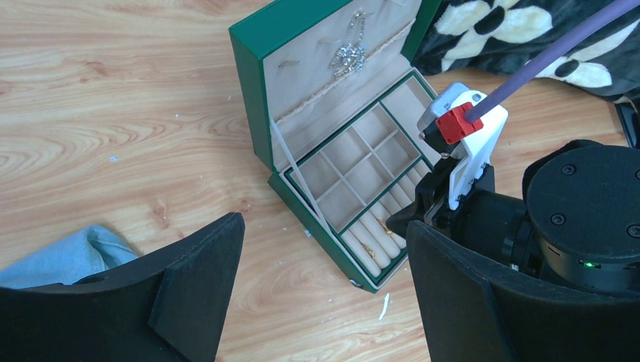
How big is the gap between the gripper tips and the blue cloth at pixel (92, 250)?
0.274 meters.
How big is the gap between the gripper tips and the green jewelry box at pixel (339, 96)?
0.235 meters.
